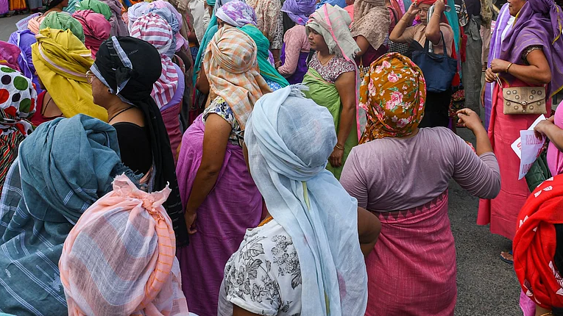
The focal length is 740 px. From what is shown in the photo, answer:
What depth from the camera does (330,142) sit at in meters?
2.34

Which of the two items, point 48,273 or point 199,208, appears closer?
point 48,273

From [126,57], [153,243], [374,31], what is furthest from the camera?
[374,31]

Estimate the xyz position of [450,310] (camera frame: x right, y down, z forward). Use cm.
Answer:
(70, 64, 308)

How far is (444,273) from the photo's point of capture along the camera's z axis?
9.91 feet

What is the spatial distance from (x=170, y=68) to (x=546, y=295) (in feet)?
10.5

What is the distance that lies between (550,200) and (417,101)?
107cm

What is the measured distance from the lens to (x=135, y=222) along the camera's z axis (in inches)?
79.7

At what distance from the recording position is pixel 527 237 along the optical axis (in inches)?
77.6

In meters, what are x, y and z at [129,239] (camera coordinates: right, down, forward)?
(-0.40, 0.21, 2.00)

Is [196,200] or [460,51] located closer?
[196,200]

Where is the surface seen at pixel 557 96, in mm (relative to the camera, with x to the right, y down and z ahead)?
(3283, -728, 8625)

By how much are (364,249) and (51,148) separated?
3.81ft

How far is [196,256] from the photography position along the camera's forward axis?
3781 millimetres

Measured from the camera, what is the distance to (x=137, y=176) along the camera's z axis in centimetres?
315

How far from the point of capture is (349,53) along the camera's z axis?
16.0 feet

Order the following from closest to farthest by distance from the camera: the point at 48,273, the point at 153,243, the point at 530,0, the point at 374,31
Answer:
the point at 153,243, the point at 48,273, the point at 530,0, the point at 374,31

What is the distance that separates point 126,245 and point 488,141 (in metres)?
1.86

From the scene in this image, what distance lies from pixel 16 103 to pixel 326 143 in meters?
1.41

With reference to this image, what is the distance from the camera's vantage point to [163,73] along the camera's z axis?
4.54 m

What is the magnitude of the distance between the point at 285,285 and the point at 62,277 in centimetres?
61

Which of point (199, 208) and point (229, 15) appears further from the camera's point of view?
point (229, 15)

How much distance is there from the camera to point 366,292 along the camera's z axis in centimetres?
243
